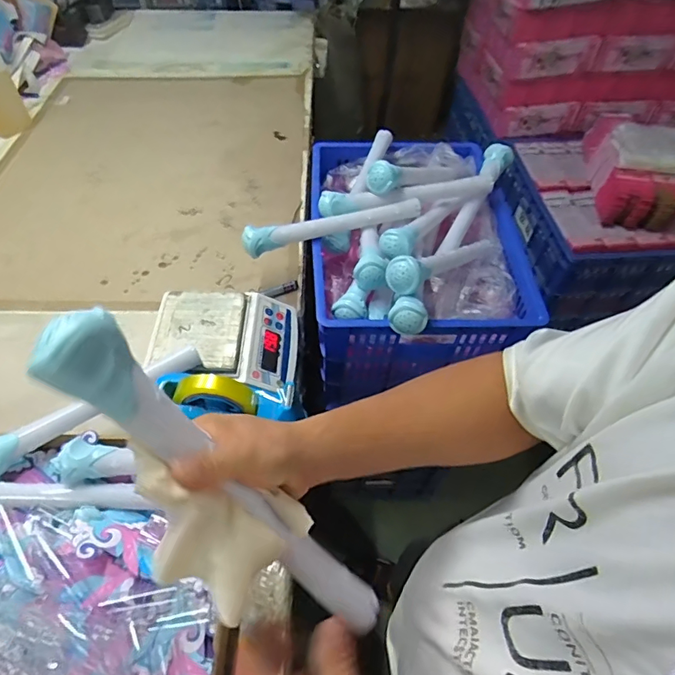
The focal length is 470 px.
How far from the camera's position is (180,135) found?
1.15 metres

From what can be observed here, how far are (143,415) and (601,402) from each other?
0.899ft

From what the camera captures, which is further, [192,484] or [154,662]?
[154,662]

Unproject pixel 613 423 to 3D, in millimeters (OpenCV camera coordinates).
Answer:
(157, 49, 272)

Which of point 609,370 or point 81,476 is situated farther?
point 81,476

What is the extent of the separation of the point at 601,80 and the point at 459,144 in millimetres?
1119

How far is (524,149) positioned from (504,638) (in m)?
1.79

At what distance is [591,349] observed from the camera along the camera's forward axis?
0.29 metres

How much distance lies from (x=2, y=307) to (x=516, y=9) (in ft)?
5.41

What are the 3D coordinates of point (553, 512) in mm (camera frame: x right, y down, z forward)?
(129, 105, 284)

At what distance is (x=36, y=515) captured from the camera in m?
0.55

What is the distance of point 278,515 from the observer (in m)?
0.32

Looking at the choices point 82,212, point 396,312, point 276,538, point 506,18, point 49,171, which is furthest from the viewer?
point 506,18

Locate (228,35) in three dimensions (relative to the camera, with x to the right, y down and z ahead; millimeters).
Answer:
(-341, -937, 1431)

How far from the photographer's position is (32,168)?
1.06 metres

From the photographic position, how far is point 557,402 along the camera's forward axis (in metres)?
0.32

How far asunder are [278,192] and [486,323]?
1.813ft

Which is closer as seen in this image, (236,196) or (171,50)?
(236,196)

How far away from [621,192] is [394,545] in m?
1.19

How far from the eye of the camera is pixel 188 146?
3.668 feet

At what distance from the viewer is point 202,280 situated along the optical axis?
863 millimetres

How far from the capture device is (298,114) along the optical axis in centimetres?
125.4

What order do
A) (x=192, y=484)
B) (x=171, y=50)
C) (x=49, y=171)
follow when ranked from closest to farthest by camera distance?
(x=192, y=484), (x=49, y=171), (x=171, y=50)
